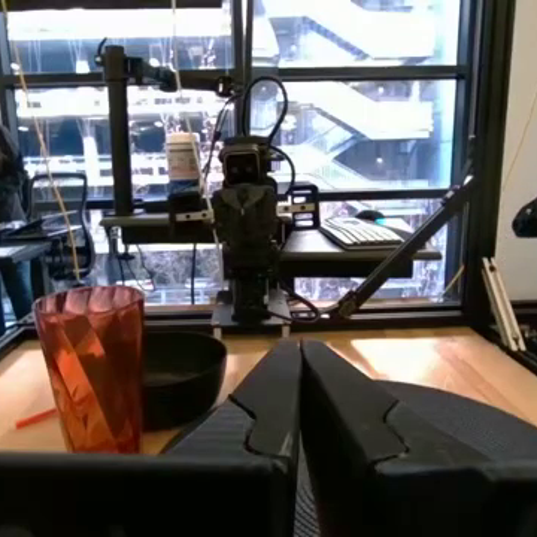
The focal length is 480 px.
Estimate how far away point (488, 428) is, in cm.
48.5
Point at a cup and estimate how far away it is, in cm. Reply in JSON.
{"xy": [88, 318], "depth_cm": 37.5}
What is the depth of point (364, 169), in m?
3.472
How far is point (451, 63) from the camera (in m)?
3.333
